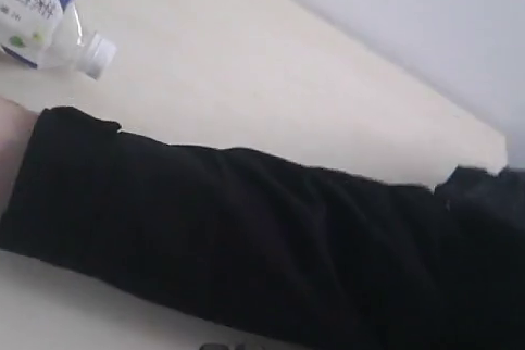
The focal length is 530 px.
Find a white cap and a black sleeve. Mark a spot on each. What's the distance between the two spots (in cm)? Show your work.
White cap: at (97, 54), depth ≈ 38.4 cm
Black sleeve: at (322, 260), depth ≈ 36.4 cm
Difference across the image ≈ 21.4 cm
Depth difference = 38.4 − 36.4 = 2.0 cm
Total distance = √(difference across the image² + depth difference²) = √(21.4² + 2.0²) = 21.5 cm
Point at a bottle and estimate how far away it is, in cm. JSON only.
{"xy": [37, 27], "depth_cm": 35.1}
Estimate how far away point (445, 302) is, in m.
0.398
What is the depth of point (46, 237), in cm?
30.0
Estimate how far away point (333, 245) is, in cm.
37.8
